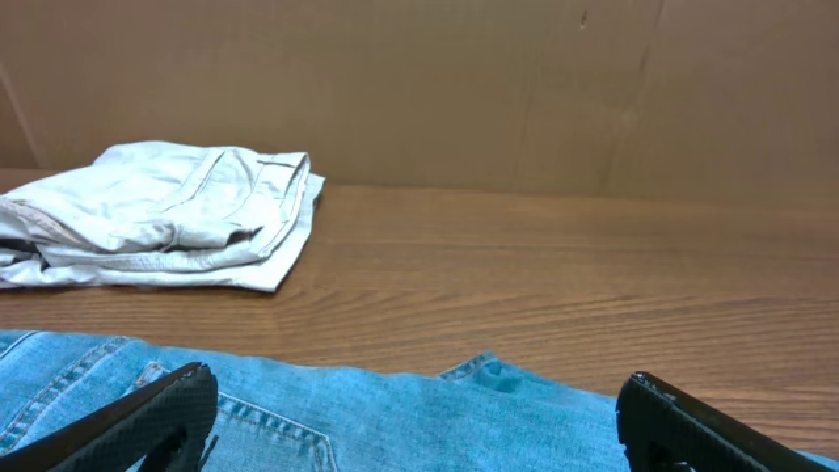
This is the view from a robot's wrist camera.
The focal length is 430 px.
How much more forward travel do the fingers need to be level with the off-white cloth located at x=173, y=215? [m] Digits only.
0.308

What side-to-side motion aligns the claw with the off-white cloth? [m]
0.241 left

